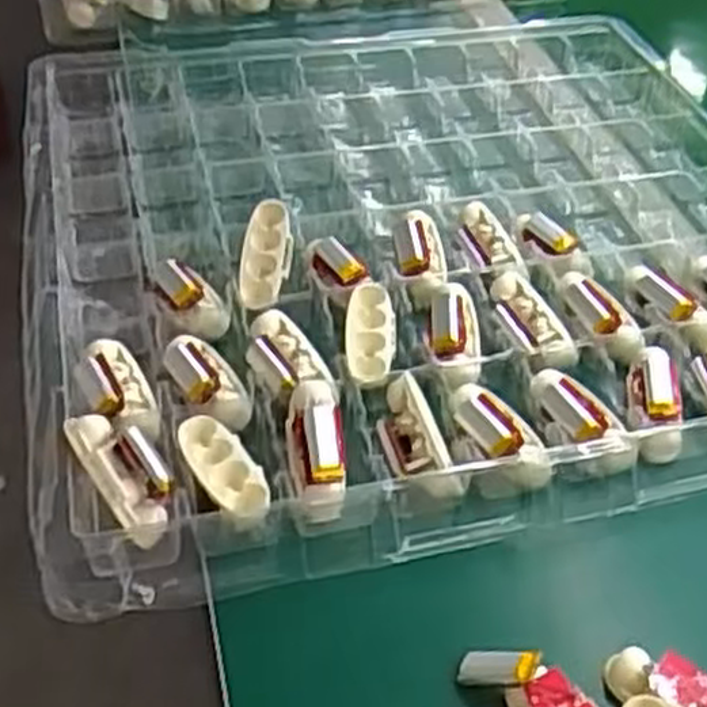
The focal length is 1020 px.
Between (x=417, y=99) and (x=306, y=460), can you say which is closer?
(x=306, y=460)

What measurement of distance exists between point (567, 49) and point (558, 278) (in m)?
0.324

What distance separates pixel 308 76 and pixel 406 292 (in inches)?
12.01

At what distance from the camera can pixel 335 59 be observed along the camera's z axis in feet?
2.602

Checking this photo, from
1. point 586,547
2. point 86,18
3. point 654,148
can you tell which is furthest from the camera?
point 86,18

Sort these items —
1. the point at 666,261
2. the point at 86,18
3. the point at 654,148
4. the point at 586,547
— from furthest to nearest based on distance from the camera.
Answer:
the point at 86,18 > the point at 654,148 > the point at 666,261 > the point at 586,547

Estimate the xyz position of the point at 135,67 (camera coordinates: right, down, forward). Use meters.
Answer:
(-0.161, -0.213, 0.768)

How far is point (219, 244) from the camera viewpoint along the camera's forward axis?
1.986 feet

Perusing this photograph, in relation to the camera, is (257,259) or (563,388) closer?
(563,388)

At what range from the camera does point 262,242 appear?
1.936 feet

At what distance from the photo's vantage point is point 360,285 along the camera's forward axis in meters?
0.557

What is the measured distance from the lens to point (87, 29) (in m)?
0.863

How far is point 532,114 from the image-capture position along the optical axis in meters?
0.767

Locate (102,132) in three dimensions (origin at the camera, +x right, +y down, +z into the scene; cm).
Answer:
(-17.2, -15.3, 72.0)

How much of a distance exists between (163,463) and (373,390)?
0.118 m

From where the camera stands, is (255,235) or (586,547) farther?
(255,235)

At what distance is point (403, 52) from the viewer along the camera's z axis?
0.799 metres

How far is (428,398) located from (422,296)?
0.271 feet

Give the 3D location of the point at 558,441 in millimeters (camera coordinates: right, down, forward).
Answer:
(97, 42, 480)

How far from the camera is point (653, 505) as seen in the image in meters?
0.472

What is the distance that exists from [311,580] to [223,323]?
16.7 cm

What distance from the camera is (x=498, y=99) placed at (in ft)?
2.500

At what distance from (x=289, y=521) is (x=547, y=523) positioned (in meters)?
0.117
